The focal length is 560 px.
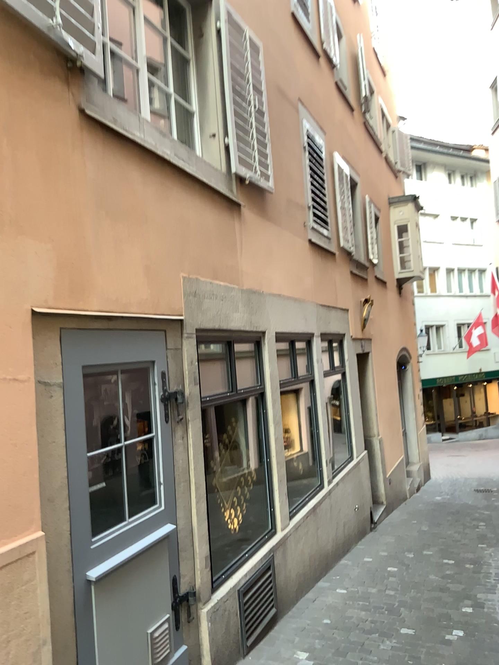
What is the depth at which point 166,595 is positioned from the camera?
302cm

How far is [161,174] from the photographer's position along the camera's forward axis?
10.9 feet

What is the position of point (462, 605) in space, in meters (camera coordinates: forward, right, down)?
(4.47, 1.71, 2.21)

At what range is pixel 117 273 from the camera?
280 centimetres

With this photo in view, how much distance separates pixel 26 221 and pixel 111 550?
61.0 inches

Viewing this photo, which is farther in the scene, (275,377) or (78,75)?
(275,377)

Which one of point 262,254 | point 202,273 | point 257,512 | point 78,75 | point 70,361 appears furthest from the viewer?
point 262,254

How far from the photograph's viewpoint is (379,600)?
458 cm

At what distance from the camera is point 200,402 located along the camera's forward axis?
12.3 feet

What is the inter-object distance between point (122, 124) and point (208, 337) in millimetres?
1491

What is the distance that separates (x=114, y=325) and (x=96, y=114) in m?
1.04

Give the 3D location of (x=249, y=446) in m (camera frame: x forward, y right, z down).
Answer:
(4.41, -0.01, 0.92)

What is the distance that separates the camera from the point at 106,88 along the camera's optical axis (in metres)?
2.81

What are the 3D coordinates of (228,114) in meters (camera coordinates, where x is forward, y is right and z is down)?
(4.30, -0.17, -1.67)

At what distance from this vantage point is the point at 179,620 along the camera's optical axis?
10.3ft

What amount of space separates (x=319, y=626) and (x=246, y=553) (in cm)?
77

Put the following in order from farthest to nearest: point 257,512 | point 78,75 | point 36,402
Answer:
1. point 257,512
2. point 78,75
3. point 36,402

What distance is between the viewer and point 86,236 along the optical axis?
102 inches

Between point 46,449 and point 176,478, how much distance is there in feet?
3.61

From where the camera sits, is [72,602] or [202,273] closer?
[72,602]

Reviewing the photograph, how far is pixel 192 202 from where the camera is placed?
144 inches

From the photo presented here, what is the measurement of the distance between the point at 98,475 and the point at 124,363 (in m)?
0.57

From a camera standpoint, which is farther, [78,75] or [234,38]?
[234,38]
